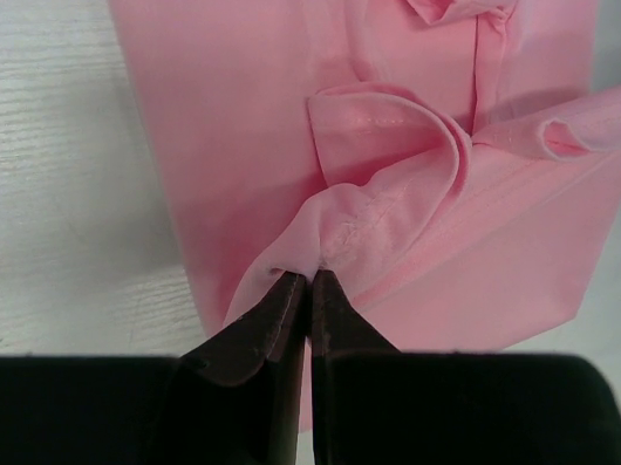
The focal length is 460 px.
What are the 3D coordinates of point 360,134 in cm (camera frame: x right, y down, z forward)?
(2.1, -4.1, 19.1)

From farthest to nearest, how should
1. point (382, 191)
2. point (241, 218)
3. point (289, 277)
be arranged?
point (241, 218), point (382, 191), point (289, 277)

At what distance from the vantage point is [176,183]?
0.18 metres

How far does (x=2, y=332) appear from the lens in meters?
0.17

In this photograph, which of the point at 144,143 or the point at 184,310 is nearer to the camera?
the point at 144,143

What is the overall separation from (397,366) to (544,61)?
0.860ft

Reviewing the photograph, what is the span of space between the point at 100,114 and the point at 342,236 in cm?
10.0

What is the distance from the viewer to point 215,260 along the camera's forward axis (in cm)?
19.8

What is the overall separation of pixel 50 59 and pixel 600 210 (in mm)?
297

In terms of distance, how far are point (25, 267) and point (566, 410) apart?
187 millimetres

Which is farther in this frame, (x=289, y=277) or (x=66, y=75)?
(x=66, y=75)

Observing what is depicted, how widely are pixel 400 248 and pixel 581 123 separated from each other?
0.325 feet

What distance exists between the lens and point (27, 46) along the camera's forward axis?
15.5 cm

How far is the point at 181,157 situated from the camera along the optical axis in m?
0.18

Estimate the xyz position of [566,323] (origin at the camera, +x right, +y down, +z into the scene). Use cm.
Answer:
(17.7, 6.3, 30.9)

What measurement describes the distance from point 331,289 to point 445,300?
151 millimetres

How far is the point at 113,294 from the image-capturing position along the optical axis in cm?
18.6

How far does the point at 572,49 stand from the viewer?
0.25m

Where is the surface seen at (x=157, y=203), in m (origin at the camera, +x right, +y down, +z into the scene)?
(-0.061, -0.012, 0.184)

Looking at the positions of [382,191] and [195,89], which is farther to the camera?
[195,89]

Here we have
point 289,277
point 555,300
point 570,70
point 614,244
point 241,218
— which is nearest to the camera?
point 289,277

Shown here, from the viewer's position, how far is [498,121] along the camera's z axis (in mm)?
236

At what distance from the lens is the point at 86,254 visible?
179 mm
